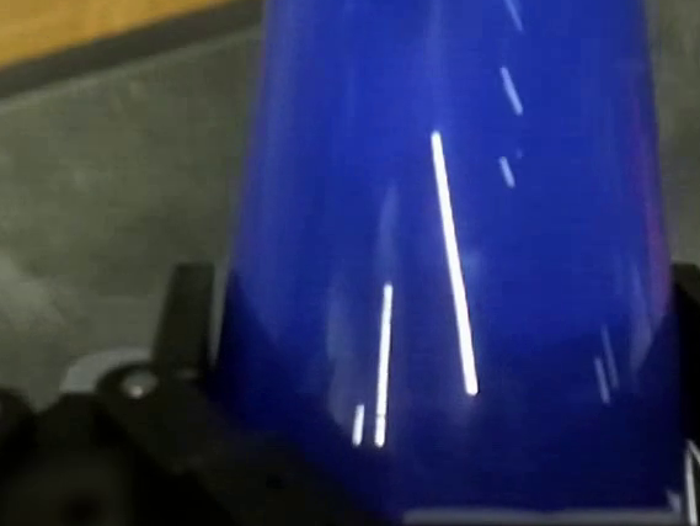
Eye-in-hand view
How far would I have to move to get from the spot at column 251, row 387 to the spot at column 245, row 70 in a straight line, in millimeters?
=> I'd say 217 mm.
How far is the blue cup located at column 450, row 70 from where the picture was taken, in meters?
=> Estimated at 0.134 m.
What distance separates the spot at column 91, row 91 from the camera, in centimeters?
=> The depth is 32.3 cm.
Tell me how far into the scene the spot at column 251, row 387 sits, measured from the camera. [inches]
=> About 5.3 in from the camera.
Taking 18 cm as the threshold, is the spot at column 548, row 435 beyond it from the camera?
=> No.
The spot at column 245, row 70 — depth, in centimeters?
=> I'd estimate 33.0 cm.
